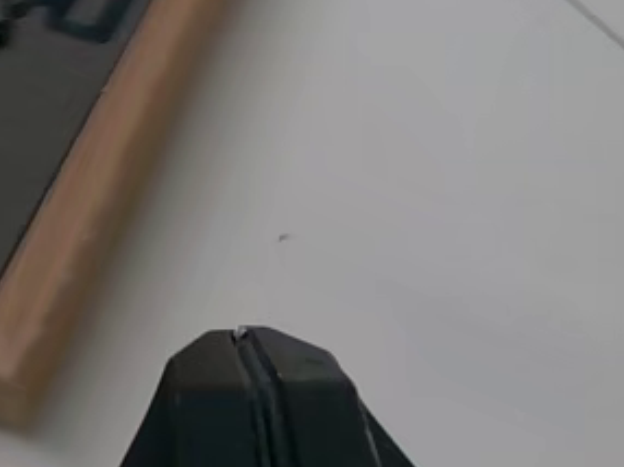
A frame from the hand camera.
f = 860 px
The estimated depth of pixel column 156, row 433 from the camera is 74 mm.
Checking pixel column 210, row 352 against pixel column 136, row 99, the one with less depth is pixel column 210, row 352.
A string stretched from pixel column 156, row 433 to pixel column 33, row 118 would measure 95 mm.
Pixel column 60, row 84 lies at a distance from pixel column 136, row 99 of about 15 mm.
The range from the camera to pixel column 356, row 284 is 173 mm.
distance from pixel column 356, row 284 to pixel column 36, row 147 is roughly 67 mm
